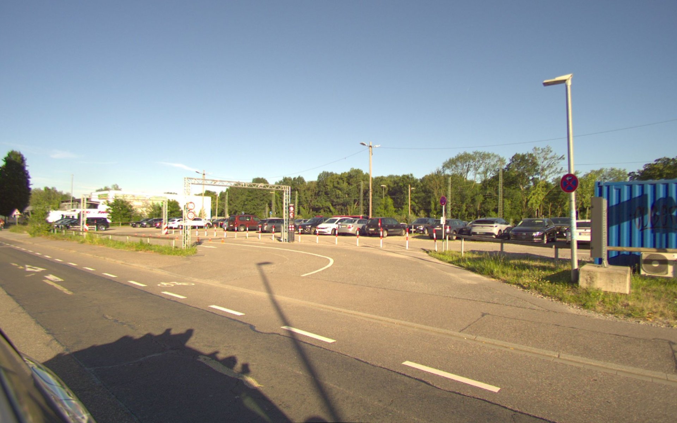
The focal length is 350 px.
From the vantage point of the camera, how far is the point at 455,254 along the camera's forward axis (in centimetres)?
1449

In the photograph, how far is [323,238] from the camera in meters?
28.0

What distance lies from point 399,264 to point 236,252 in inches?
334

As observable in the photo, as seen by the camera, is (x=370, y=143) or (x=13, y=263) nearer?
(x=13, y=263)

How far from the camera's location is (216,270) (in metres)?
11.7

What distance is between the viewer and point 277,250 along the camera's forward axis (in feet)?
58.6

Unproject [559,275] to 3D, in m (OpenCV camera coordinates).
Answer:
(5.35, 1.50, 8.33)

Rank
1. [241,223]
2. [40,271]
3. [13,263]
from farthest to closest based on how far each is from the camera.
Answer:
[241,223]
[13,263]
[40,271]

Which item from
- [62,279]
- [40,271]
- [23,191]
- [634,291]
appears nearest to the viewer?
[634,291]

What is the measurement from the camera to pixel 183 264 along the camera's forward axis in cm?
1318

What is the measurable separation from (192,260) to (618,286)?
528 inches

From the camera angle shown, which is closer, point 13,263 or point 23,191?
point 13,263

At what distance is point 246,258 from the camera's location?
583 inches

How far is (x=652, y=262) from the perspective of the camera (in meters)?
8.17

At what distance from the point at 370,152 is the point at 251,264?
21.9 meters

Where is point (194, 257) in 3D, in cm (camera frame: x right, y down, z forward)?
(-611, 201, 1550)

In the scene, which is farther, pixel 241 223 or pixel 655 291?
pixel 241 223

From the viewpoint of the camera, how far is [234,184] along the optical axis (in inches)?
766

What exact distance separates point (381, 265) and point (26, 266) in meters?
12.2

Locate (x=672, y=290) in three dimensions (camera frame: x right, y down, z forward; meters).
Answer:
(6.37, 1.47, 6.60)

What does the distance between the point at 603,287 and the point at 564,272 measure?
64.7 inches

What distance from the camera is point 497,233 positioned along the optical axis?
21.6 m

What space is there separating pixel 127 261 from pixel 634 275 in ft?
53.0
